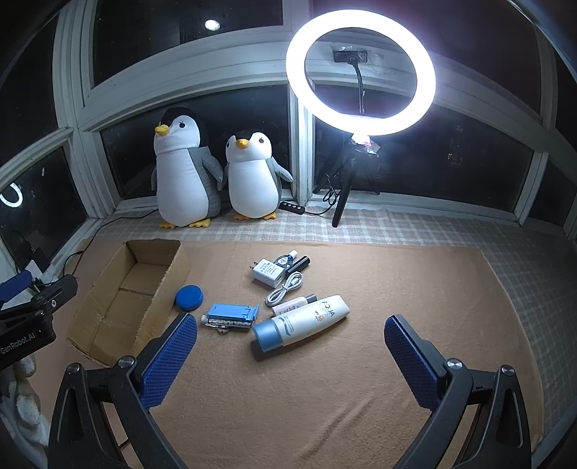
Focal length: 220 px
1. gripper aperture needed for the white sunscreen bottle at x=303, y=321?
4.4 cm.
2. Say how far the blue holder at x=233, y=312 is from the pink tube at x=288, y=306.
8.5 cm.
3. Which one's further back, the white sunscreen bottle at x=303, y=321 or the white charger at x=267, y=273?
The white charger.
